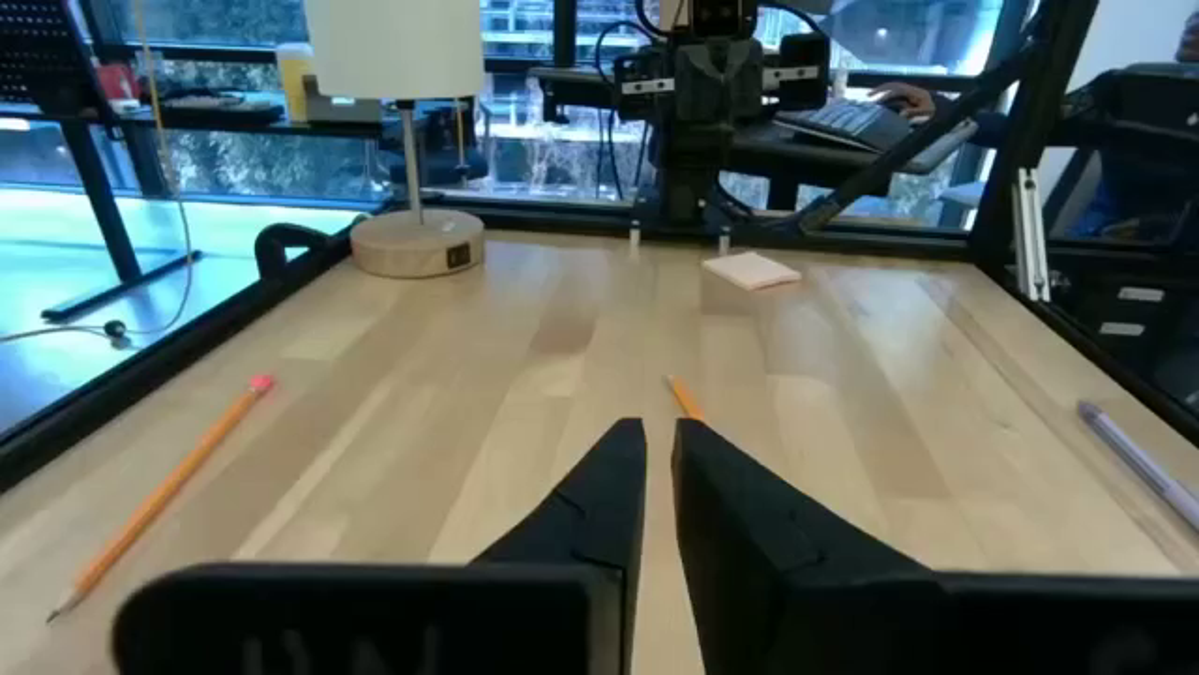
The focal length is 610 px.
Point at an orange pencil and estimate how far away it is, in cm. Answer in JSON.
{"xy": [156, 503], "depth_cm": 31.8}
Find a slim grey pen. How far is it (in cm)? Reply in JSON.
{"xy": [1168, 488], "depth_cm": 35.9}
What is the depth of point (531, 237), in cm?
75.1
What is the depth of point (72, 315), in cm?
239.1
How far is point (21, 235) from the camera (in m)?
3.002
